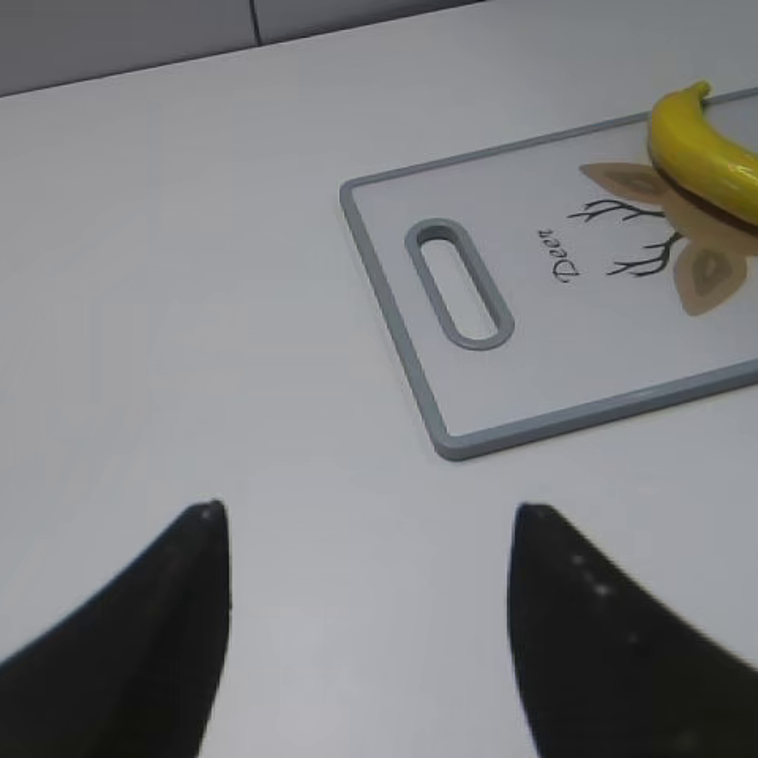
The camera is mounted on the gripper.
> So is the banana located at (x=750, y=188) left of the fingers, or right of them?
Right.
> Please say whether the cutting board located at (x=627, y=300) lies to the right of the robot's hand. Reply YES or NO.
YES.
> Still short of the banana located at (x=750, y=188) after the jaws advance 50 centimeters straight ahead? Reply YES or NO.
NO.
